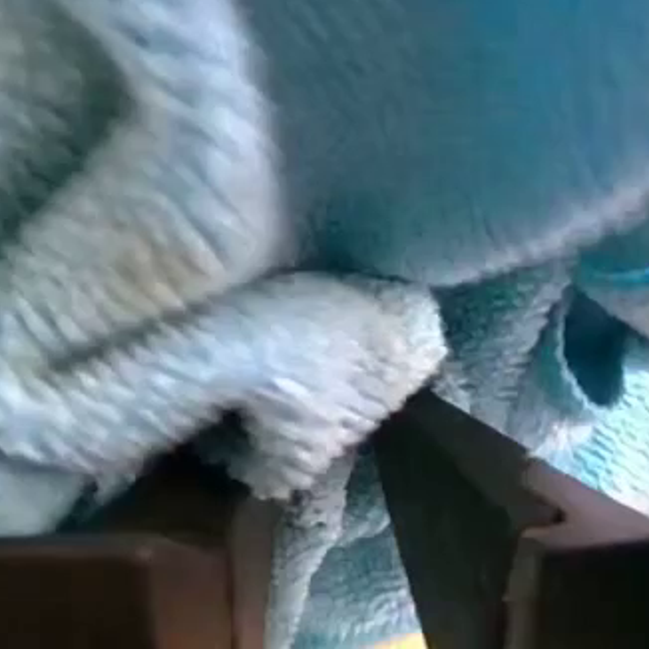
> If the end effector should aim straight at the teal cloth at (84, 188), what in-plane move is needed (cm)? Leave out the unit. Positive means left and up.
[3.0, 4.3]
